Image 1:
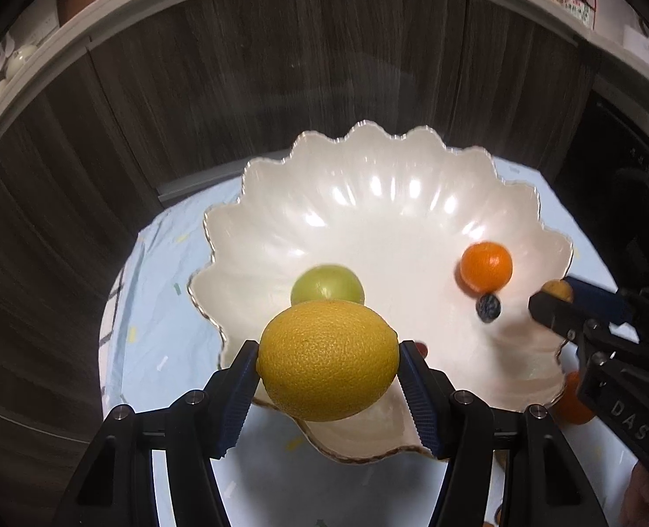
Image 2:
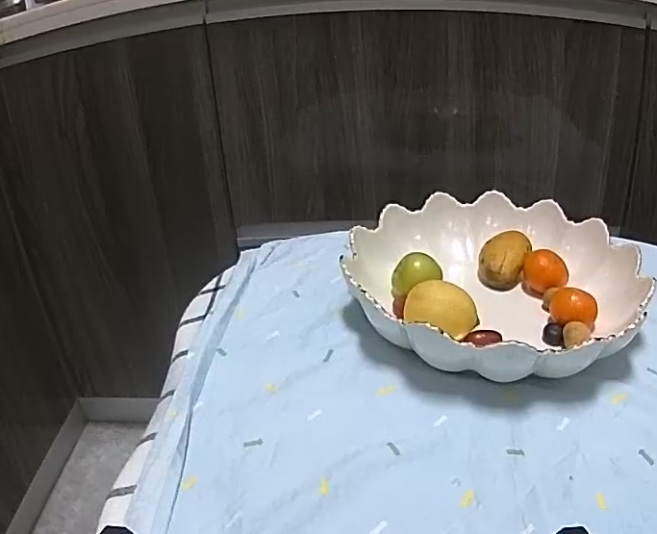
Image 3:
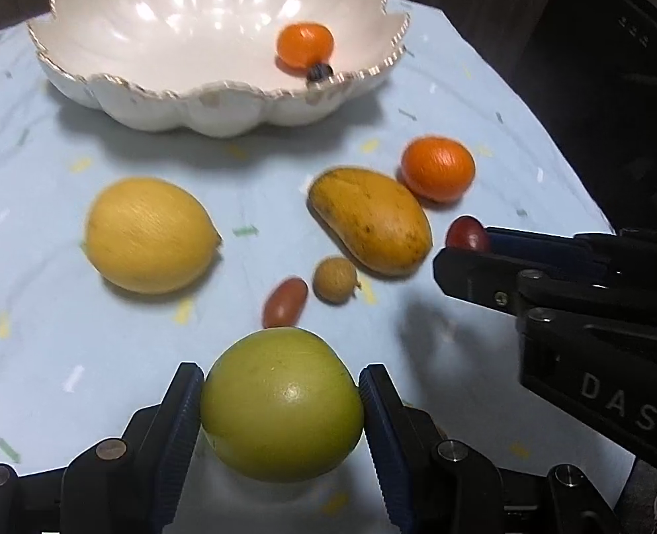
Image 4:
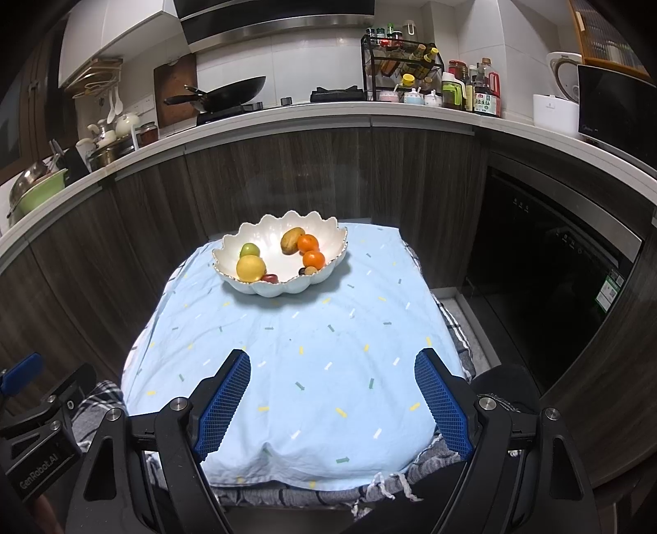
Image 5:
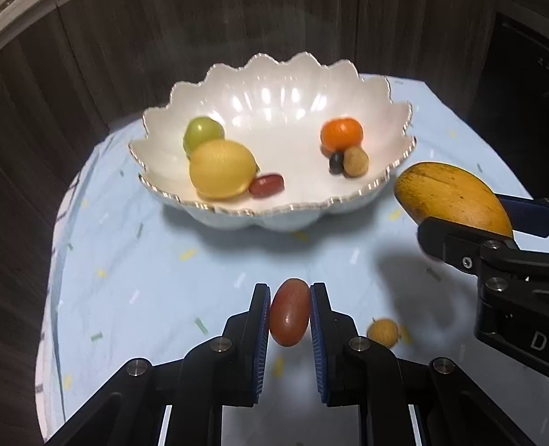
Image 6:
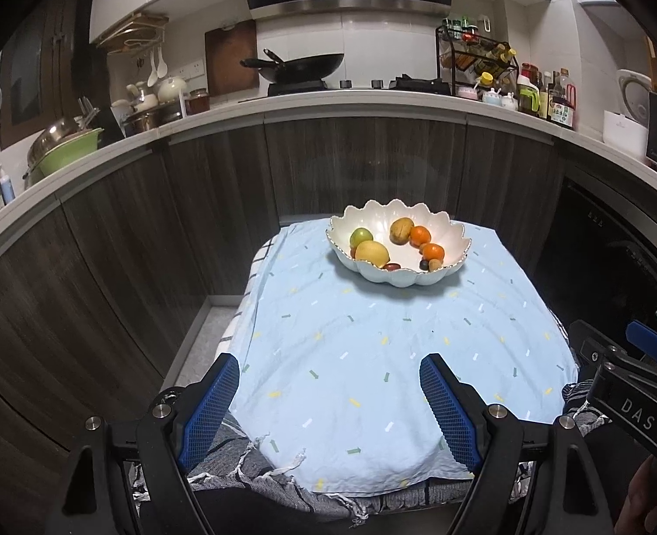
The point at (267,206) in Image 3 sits 23.1 cm from the camera.
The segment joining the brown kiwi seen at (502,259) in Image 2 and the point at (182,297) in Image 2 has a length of 56.9 cm.
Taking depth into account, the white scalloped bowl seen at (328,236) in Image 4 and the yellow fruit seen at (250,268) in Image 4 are 19.3 cm apart.
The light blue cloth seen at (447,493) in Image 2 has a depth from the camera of 36.6 cm.
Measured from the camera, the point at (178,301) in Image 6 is 88.2 cm away.
